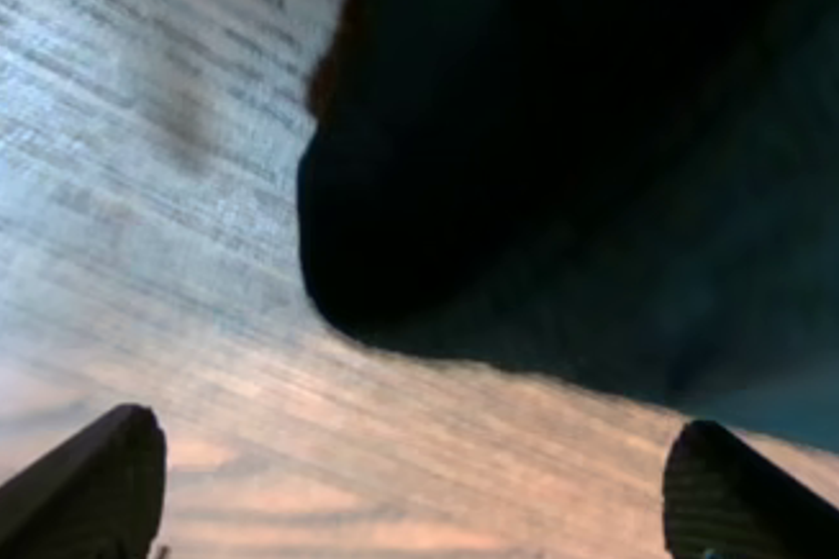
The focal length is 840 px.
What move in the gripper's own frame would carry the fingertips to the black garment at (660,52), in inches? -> right by 1.1, up by 1.6 and forward by 0.9
